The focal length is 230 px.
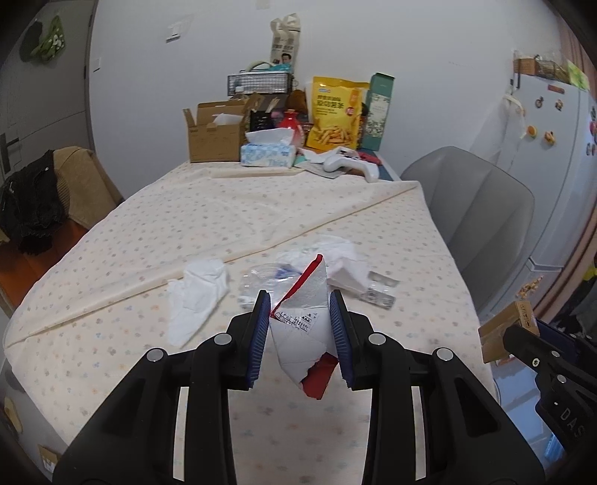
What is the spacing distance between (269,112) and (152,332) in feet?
2.796

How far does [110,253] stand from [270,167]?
0.411 meters

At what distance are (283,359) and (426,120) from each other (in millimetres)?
1158

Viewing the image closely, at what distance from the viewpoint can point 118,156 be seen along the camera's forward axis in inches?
44.19

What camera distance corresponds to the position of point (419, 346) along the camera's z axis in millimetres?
215

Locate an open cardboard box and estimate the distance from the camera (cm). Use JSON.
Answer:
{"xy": [215, 133], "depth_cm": 57.5}

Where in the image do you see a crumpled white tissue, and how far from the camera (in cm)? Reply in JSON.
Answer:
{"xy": [198, 295], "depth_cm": 22.9}

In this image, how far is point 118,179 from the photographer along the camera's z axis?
1.222 metres

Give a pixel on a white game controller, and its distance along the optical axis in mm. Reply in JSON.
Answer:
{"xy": [349, 162], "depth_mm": 594}

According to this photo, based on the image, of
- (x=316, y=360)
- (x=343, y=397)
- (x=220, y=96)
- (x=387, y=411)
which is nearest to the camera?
(x=387, y=411)

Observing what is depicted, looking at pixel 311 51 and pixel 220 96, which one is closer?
pixel 311 51

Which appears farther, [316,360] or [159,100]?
[159,100]

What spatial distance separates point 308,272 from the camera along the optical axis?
0.396 ft

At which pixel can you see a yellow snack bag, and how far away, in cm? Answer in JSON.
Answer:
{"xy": [336, 112], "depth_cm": 73.1}

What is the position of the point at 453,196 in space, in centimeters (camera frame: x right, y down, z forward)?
(48.7, -13.5, 59.4)

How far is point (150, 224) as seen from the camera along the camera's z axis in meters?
0.356

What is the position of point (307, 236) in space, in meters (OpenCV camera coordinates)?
(0.014, -0.004, 0.365)

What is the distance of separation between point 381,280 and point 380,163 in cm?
55.1

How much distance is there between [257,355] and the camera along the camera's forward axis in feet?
0.263

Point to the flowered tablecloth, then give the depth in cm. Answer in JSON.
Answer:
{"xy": [187, 216], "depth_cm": 38.3}

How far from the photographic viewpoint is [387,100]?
0.794 meters

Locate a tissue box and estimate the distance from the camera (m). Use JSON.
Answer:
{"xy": [267, 151], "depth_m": 0.566}

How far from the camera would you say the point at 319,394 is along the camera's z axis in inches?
3.77
